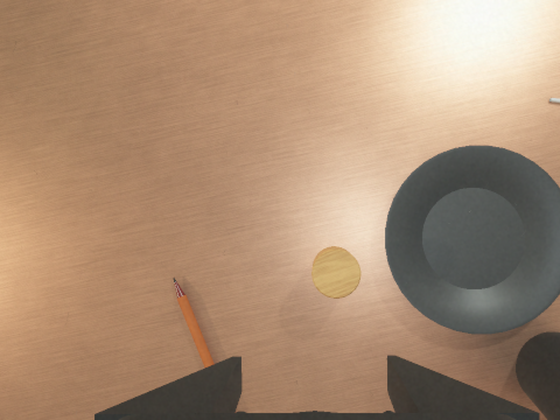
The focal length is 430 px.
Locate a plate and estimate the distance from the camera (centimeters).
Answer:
(480, 239), 34.5 centimeters

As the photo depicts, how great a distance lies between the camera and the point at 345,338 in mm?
356

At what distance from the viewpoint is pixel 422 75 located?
0.358m

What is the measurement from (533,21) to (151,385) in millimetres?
449

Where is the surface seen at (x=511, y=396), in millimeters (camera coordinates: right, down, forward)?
(192, 154, 342)

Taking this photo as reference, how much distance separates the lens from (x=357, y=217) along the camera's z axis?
1.177 feet

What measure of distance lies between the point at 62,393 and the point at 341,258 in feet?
0.881

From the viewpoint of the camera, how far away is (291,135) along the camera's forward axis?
366 millimetres

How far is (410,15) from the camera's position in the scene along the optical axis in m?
0.361

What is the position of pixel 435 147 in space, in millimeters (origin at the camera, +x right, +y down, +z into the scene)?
(133, -53, 355)

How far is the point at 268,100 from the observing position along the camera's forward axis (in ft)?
1.212

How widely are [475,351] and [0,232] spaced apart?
0.419m

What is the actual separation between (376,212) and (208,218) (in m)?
0.144

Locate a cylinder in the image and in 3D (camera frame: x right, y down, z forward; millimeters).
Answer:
[335,272], at (42, 46, 315)

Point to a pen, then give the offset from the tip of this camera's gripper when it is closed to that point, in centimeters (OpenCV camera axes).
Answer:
(193, 326), offset (-8.4, 3.9, 21.1)

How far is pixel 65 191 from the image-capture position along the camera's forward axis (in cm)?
38.3

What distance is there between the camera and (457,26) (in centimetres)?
35.7
